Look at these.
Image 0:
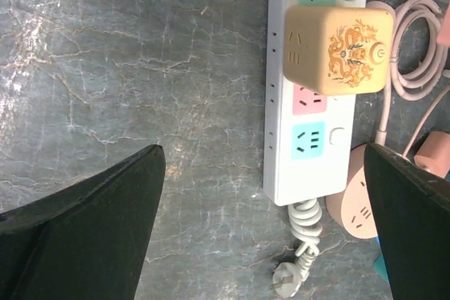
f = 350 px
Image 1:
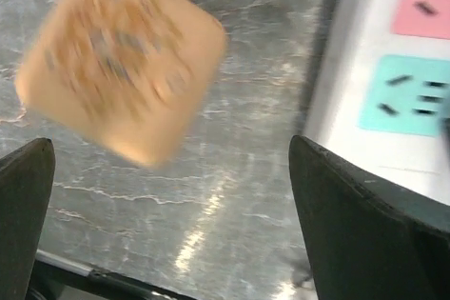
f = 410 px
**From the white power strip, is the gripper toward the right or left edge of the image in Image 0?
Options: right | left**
left

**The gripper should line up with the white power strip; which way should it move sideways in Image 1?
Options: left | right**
right

